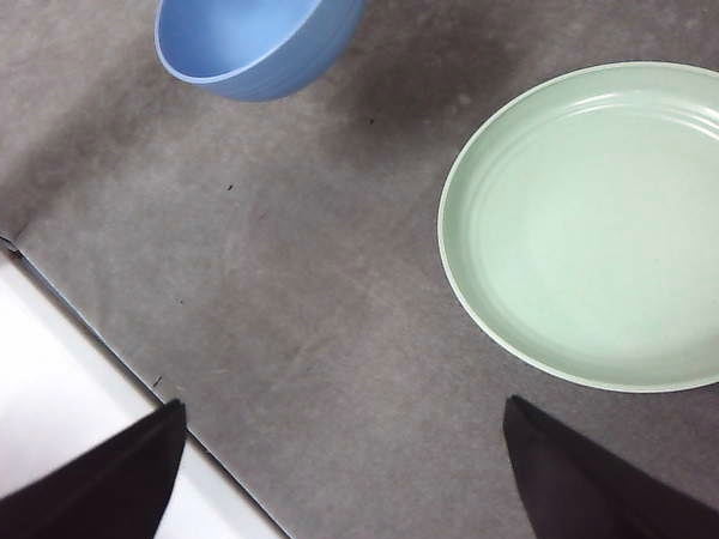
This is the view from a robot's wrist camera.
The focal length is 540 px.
Along where the gripper points, the separation between its tips and the bowl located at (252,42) is 29 cm.
To line the gripper up with the plate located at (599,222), it needs to move 15 cm to the right.
The side of the gripper that the bowl is on is the left.
